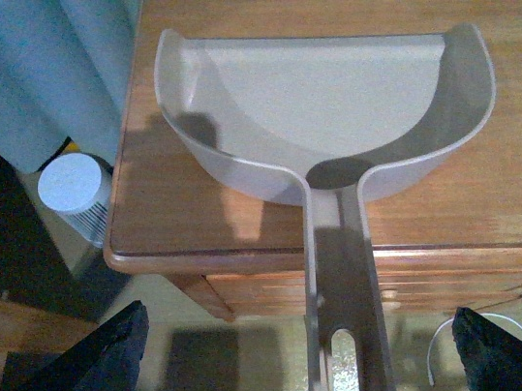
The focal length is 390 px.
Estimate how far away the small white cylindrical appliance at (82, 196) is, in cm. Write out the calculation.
True span ~ 10.7 cm
Endpoints: (63, 219), (105, 171)
Span in the image = sqrt((105 - 63)**2 + (219 - 171)**2) = 64 px
Distance = focal length * true span / span in the image = 390 * 10.7 / 64 = 65.2 cm
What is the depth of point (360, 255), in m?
0.173
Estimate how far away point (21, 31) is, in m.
0.516
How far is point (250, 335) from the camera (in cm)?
72.5
